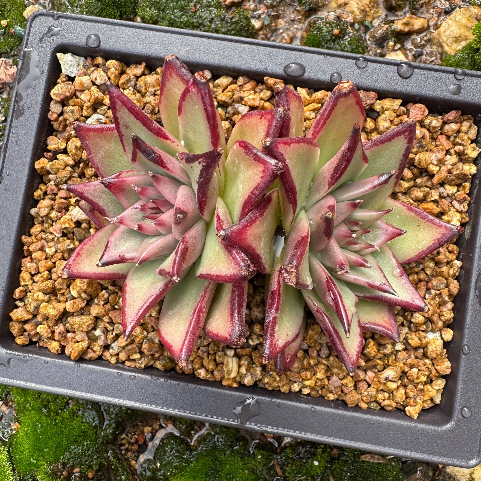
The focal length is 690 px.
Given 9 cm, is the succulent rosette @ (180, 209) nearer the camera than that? no
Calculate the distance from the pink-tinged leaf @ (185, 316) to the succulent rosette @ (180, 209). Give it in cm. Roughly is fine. 3 cm
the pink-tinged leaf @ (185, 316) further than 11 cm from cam yes
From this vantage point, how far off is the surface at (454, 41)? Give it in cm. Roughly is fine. 21 cm
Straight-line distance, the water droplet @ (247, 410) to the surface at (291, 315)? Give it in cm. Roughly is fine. 3 cm
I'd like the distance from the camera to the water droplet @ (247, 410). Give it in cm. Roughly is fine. 19 cm
